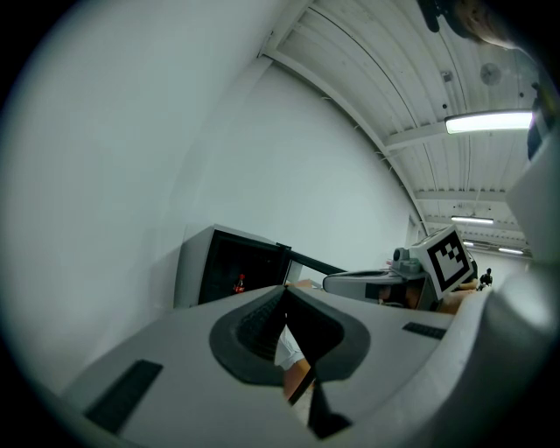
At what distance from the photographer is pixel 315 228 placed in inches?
48.90

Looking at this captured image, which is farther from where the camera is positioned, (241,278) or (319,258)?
(319,258)

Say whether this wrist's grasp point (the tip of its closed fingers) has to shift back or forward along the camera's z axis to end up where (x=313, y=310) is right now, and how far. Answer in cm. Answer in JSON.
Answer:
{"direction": "back", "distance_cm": 4.1}

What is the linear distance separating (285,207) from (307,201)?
23.3cm

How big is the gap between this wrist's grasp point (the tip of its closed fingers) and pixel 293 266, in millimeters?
563

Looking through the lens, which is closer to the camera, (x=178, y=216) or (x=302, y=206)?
(x=178, y=216)

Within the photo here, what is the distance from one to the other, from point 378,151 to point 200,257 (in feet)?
8.843

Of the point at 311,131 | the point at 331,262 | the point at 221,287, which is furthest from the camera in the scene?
the point at 331,262

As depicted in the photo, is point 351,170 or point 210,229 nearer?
point 210,229

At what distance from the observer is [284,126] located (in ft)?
3.376

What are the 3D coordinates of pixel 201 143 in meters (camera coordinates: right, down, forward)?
(-0.533, -0.529, 0.721)

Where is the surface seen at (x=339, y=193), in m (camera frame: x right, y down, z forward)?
(0.639, -0.316, 1.367)

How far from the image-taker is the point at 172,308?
66.4 cm

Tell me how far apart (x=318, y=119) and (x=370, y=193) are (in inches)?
47.88

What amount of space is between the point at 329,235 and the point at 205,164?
1267mm

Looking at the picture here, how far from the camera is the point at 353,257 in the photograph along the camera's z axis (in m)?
1.563

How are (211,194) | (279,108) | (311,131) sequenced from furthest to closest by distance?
(311,131), (279,108), (211,194)

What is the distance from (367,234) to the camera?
1.690 meters

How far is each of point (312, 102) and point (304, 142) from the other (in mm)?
589

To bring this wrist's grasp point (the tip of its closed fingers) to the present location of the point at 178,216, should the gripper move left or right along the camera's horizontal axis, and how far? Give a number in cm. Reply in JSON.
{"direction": "left", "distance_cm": 64.6}

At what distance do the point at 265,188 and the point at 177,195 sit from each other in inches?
24.24

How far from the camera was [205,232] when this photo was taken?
32.65 inches

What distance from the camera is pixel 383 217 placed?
6.234 feet

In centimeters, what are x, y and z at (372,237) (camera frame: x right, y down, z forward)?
(136.5, 22.9, 176.2)

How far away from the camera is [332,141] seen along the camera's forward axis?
4.233 feet

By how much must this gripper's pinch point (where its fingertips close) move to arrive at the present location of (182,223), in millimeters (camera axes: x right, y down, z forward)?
(-625, -46, 597)

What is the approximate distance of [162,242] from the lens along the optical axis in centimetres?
64.4
